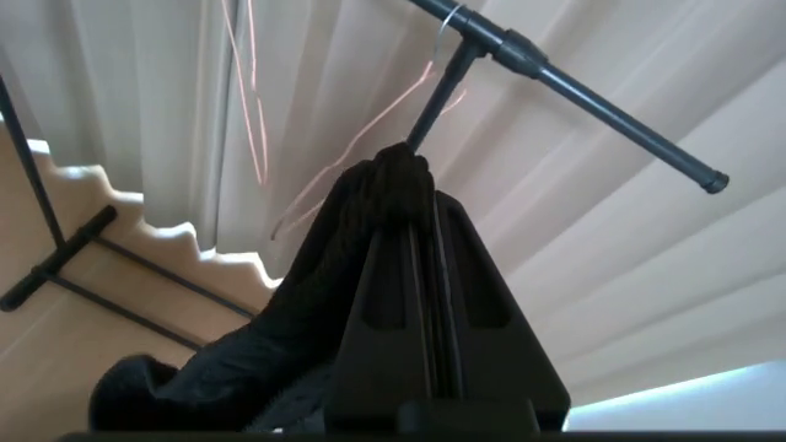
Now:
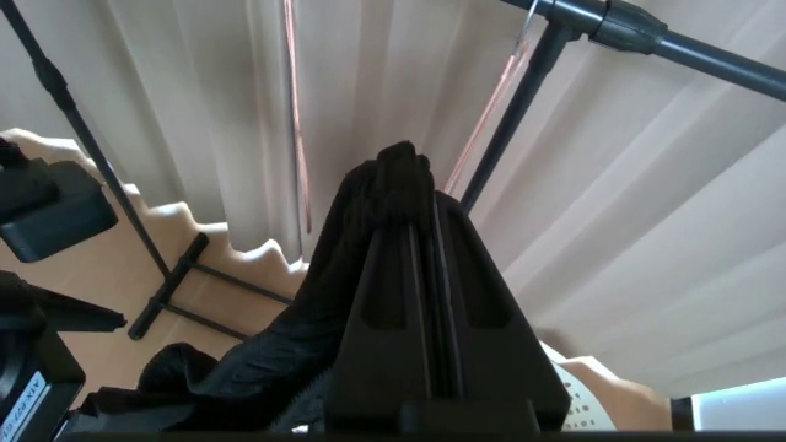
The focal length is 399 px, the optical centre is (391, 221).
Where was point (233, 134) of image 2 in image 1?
[165, 104]
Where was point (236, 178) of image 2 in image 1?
[160, 151]
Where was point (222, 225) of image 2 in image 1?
[140, 196]
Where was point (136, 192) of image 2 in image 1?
[45, 149]
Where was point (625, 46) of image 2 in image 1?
[517, 67]
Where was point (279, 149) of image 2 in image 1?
[211, 126]
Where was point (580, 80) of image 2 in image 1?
[495, 108]
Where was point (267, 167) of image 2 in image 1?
[195, 145]
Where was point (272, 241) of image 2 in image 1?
[188, 224]
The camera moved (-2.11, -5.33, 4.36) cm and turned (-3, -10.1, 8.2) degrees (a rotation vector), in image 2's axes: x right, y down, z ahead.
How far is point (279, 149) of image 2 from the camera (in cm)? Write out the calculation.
Same point in image 1: (211, 126)
Lens distortion: small
Corrected for the turn = (211, 126) rotated by (3, 10.1, -8.2) degrees = (276, 131)
Shift in y = 131 - 149 = -18 px
Pixels from centre = 131 - 221 = -90 px
Depth = (focal length * move down - pixels from centre * move ahead) / shift = (399 * (-5.33) - (-90) * 4.36) / (-18) = (-2126.67 - (-392.4)) / (-18) = -1734.27 / (-18) = 96.3 cm
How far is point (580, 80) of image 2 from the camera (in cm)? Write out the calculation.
Same point in image 1: (495, 108)
Lens distortion: small
Corrected for the turn = (495, 108) rotated by (3, 10.1, -8.2) degrees = (556, 57)
Shift in x = 556 - 580 = -24 px
Pixels from centre = 556 - 391 = 165 px
Depth = (focal length * move right - pixels from centre * move ahead) / shift = (399 * (-2.11) - 165 * 4.36) / (-24) = (-841.89 - 719.4) / (-24) = -1561.29 / (-24) = 65.1 cm
